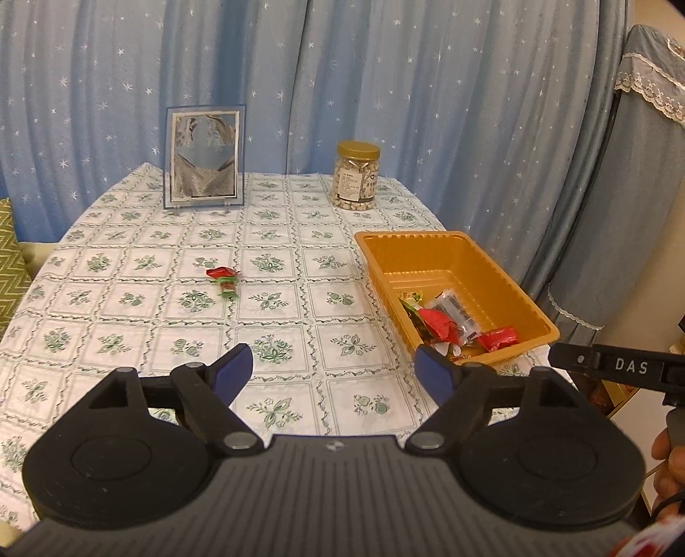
Was the camera aimed too far left to have the red-wrapped candy at x=495, y=339 centred? -> yes
Drawing a vertical line through the gold-lidded jar, how many of the red-wrapped candy at x=495, y=339 and the gold-lidded jar lie strictly to its right in the picture: one or none? -> one
In a NumPy image array indexed as img[row, col] with row 0 at the top, is the row index of the red-wrapped candy at x=495, y=339 smaller than that of the gold-lidded jar? -> no
